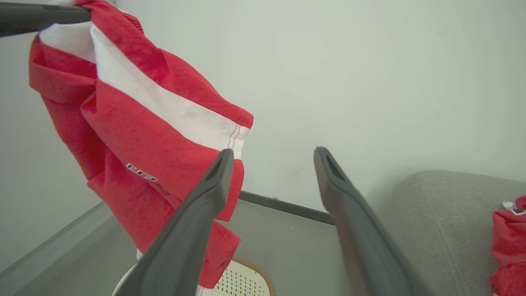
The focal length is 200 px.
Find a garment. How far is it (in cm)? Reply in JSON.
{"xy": [146, 123], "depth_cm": 15.8}
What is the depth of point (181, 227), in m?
0.067
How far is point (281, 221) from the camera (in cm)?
75.4
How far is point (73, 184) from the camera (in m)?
0.604
